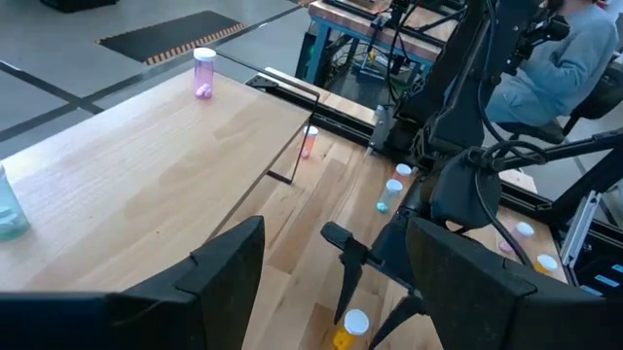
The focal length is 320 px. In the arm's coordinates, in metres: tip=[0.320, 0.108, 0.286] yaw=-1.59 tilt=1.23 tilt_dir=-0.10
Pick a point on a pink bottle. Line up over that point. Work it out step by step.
Pink bottle: pixel (204, 54)
Going straight down, the gripper lands: below the picture
Error right in the picture ≈ -0.133 m
Error up in the picture ≈ 0.334 m
Picture right, in the arm's axes = (cos(yaw), sin(yaw)) = (cos(-1.59), sin(-1.59)) = (-0.019, -1.000)
Picture up, in the arm's axes = (-sin(yaw), cos(yaw)) = (1.000, -0.019)
Move = error right · picture right + error up · picture up = -0.133 · (-0.019, -1.000) + 0.334 · (1.000, -0.019) = (0.337, 0.127) m
Target = tip + move = (0.320, 0.108) + (0.337, 0.127) = (0.657, 0.235) m
Distance to move = √(0.337² + 0.127²) = 0.360 m
Lined up before the move (within 0.02 m)? 0.360 ≥ 0.02, so no
